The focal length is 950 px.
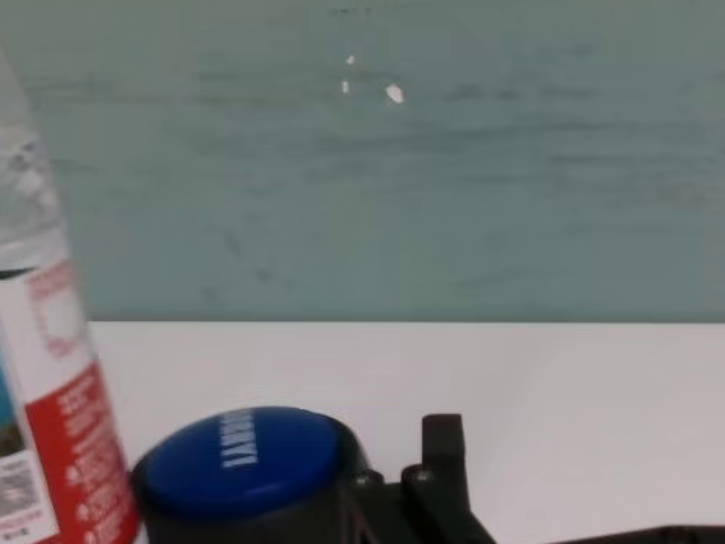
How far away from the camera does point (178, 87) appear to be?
1.716 feet

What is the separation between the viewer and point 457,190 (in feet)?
1.611

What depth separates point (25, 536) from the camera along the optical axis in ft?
0.779

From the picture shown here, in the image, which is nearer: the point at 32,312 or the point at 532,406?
the point at 32,312

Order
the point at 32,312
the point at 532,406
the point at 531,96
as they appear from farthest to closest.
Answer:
the point at 531,96 → the point at 532,406 → the point at 32,312

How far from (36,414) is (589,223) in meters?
0.313

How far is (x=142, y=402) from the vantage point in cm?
46.2

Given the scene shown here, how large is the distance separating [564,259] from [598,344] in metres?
0.050

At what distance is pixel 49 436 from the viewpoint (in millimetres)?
238

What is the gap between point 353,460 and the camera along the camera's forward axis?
316mm

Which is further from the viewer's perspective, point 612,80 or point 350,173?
point 350,173

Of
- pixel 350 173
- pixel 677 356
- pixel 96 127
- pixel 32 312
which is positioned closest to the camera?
pixel 32 312

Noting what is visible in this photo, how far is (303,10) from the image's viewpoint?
48.7cm

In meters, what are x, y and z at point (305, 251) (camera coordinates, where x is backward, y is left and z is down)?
(-0.531, 0.032, -0.011)

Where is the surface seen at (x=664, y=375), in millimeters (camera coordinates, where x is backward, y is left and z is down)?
(-415, -134, 46)

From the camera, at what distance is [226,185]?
533 mm

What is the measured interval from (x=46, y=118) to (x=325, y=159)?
16.7cm

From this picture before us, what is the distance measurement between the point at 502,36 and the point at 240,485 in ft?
0.873

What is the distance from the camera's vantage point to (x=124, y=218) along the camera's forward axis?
561 mm

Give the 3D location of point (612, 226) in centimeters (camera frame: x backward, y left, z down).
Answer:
(-47.1, -12.6, -2.3)

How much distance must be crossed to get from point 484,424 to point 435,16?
0.203 meters

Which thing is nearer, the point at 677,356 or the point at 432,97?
the point at 677,356

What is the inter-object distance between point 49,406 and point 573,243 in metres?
0.308
